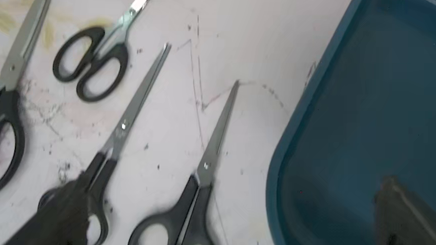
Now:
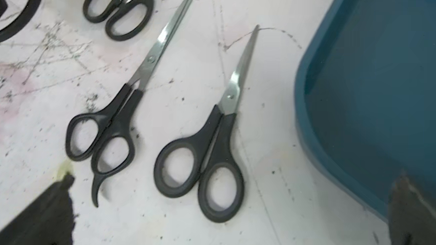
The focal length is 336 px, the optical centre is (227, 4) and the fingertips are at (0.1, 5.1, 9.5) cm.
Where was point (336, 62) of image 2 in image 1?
[316, 122]
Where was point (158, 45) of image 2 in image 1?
[132, 108]
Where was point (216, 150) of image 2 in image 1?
[191, 226]
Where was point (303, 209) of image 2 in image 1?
out of view
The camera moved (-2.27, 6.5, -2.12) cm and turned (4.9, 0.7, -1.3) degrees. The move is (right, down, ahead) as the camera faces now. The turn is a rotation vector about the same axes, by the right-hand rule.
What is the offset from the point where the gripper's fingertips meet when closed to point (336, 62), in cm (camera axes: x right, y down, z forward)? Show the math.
Match in image 1: (316, 122)
Lens distortion: small
With the camera's turn undone = (316, 122) rotated by (-4.9, -0.7, 1.3) degrees = (312, 157)
Shift in y = 157 - 62 = 95 px
Pixels from centre = 157 - 4 = 153 px
Depth = (focal length * move down - pixels from centre * move ahead) / shift = (336 * 6.5 - 153 * (-2.12)) / 95 = (2184 - (-324.36)) / 95 = 2508.36 / 95 = 26.4 cm
Right of the camera ≈ 8.5 cm
Down from the camera ≈ 4.3 cm
Offset = (right, down, depth) - fingertips = (8.5, 4.3, 26.4) - (0.1, 5.1, 9.5) = (8.4, -0.8, 16.9) cm
Between the fingers? no
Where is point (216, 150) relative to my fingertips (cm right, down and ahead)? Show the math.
Match in image 1: (191, 226)
Lens distortion: small
With the camera's turn undone = (191, 226) rotated by (-4.9, -0.7, 1.3) degrees = (179, 269)
Shift in y = 269 - 150 = 119 px
Pixels from centre = 269 - 4 = 265 px
Depth = (focal length * move down - pixels from centre * move ahead) / shift = (336 * 6.5 - 265 * (-2.12)) / 119 = (2184 - (-561.8)) / 119 = 2745.8 / 119 = 23.1 cm
Right of the camera ≈ -0.8 cm
Down from the camera ≈ 9.4 cm
Offset = (right, down, depth) - fingertips = (-0.8, 9.4, 23.1) - (0.1, 5.1, 9.5) = (-0.9, 4.3, 13.6) cm
Between the fingers? no
